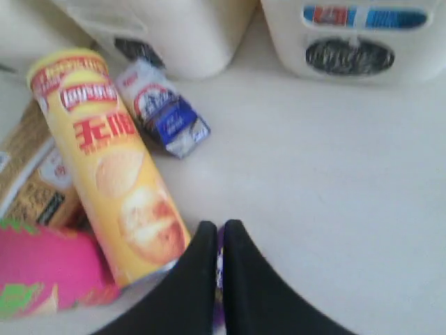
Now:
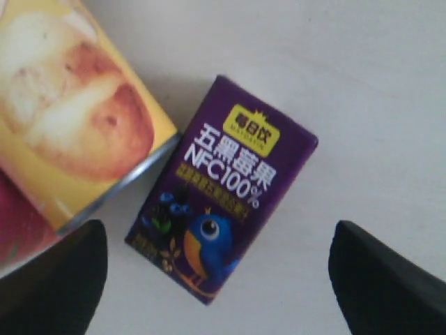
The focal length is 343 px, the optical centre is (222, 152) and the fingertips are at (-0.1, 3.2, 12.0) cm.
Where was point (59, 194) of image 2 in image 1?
[130, 268]
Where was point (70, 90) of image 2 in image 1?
[152, 221]
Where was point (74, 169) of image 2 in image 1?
[144, 256]
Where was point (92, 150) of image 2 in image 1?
[155, 249]
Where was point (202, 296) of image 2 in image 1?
out of view
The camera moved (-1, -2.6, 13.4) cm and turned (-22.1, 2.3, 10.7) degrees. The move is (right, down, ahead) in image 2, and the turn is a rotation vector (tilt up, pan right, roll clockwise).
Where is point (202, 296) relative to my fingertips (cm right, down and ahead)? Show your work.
Match in image 1: out of view, so can't triangulate
Depth ≈ 15.4 cm
Right of the camera = (x − centre x) × depth / focal length = (202 − 222) × 15.4 / 343 = -0.9 cm
Down from the camera = (y − centre y) × depth / focal length = (296 − 152) × 15.4 / 343 = 6.5 cm
From the fingertips = (right, down, depth) − fingertips = (-0.9, 6.5, 15.4) − (-0.1, 3.2, 12.0) = (-0.8, 3.3, 3.4) cm
Between the fingers? no
